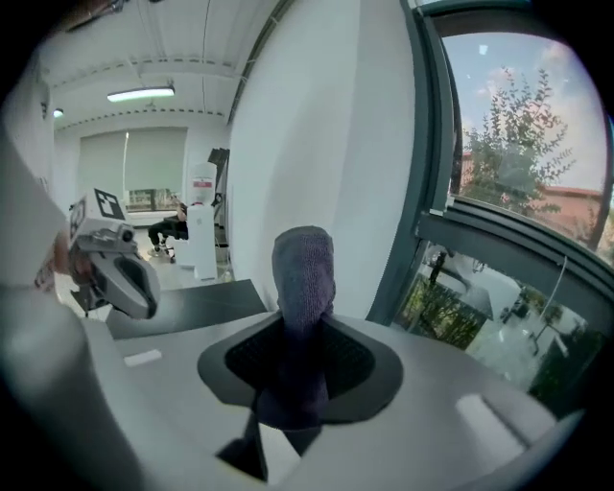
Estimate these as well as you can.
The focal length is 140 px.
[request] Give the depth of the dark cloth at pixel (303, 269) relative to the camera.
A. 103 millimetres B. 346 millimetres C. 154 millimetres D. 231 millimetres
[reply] A
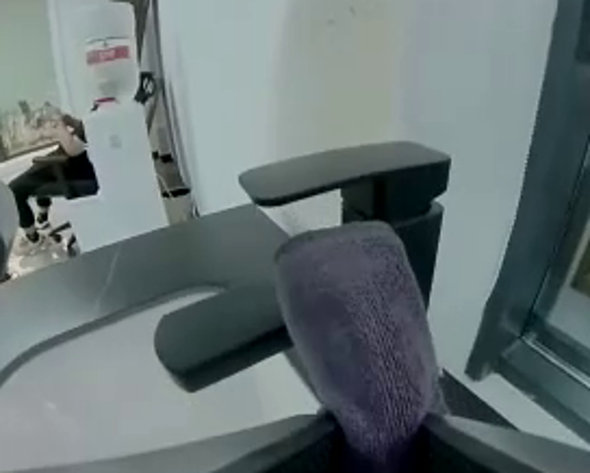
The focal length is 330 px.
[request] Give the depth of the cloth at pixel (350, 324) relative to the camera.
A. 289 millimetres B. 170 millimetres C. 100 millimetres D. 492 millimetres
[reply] C
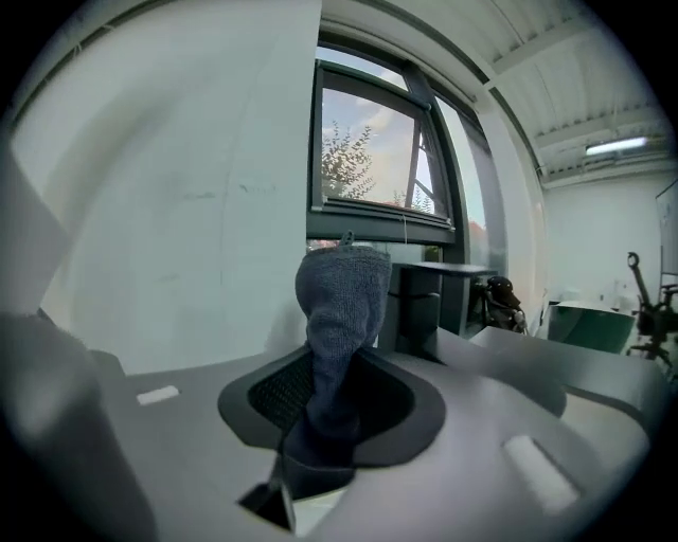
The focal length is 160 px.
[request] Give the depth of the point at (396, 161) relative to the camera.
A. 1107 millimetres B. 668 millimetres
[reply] B
